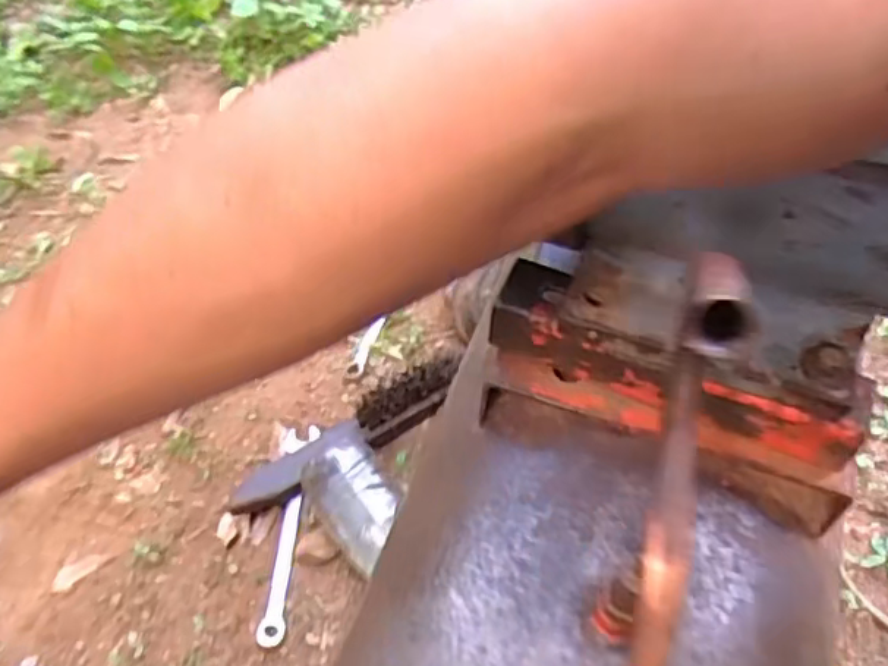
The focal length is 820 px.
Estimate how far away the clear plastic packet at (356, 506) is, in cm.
65.5
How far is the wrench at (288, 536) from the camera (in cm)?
66.6
